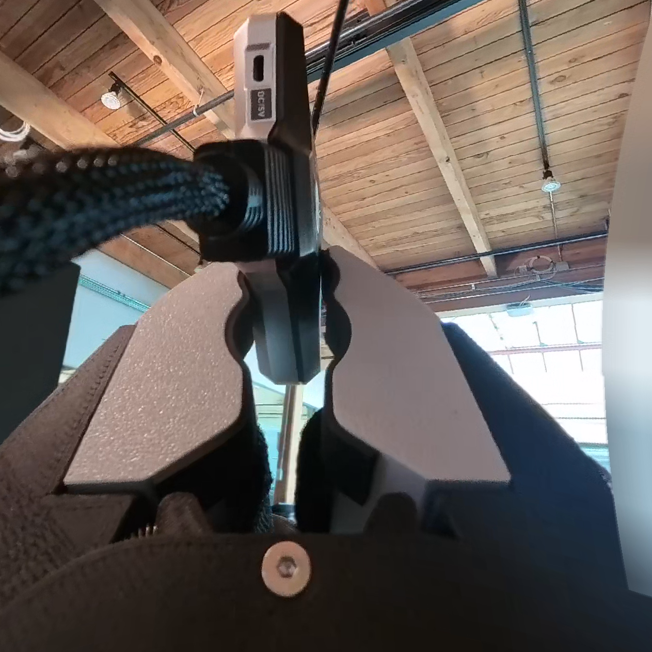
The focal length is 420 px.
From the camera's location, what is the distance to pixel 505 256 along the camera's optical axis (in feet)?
15.162

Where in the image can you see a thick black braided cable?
[21, 216]

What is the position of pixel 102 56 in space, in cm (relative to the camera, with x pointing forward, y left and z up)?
(253.0, 153.0, 185.2)

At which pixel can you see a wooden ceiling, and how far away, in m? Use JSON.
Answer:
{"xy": [466, 55], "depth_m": 2.465}

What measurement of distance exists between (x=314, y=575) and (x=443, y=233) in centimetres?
453.3

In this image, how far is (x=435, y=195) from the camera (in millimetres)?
3737

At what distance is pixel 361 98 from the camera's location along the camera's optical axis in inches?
109.98

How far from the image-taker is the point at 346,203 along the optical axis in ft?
12.870

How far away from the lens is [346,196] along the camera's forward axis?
3824 millimetres

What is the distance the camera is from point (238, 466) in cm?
7.5

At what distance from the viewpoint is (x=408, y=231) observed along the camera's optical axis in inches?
169.78

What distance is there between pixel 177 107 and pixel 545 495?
138.19 inches

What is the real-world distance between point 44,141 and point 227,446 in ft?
14.242

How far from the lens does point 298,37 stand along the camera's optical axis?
0.330 ft

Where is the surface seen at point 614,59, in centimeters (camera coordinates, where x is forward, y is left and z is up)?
(246.7, -170.5, 160.8)

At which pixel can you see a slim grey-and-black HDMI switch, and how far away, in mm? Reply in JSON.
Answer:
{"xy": [275, 119], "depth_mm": 95}

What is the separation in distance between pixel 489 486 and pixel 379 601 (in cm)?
2.6
